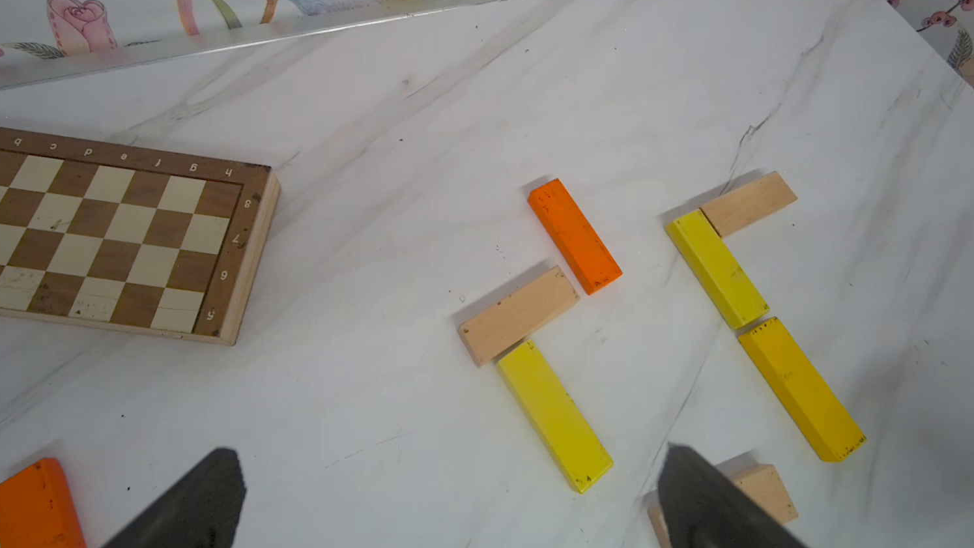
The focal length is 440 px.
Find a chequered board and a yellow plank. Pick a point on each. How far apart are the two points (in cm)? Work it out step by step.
Chequered board: pixel (23, 223), depth ≈ 29.3 cm
Yellow plank: pixel (565, 432), depth ≈ 28.4 cm
Difference in the image plane ≈ 38.2 cm
Depth difference = 29.3 − 28.4 = 0.9 cm
Total distance = √(difference in the image plane² + depth difference²) = √(38.2² + 0.9²) = 38.2 cm
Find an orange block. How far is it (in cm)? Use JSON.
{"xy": [31, 503], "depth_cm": 24.4}
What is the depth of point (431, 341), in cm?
31.5
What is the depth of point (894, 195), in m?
0.40
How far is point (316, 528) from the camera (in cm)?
26.4
